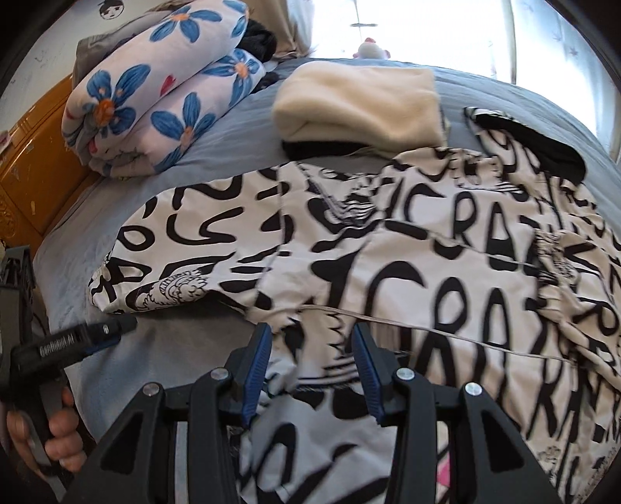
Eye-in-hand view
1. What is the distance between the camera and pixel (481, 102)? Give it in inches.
15 inches.
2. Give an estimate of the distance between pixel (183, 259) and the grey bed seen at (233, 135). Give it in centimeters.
36 centimeters.
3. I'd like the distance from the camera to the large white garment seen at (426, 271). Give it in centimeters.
20 centimeters.
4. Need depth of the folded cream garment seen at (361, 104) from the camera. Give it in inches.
11 inches.
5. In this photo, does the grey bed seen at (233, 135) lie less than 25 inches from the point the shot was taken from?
Yes.
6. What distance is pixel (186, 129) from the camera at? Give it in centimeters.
46 centimeters.
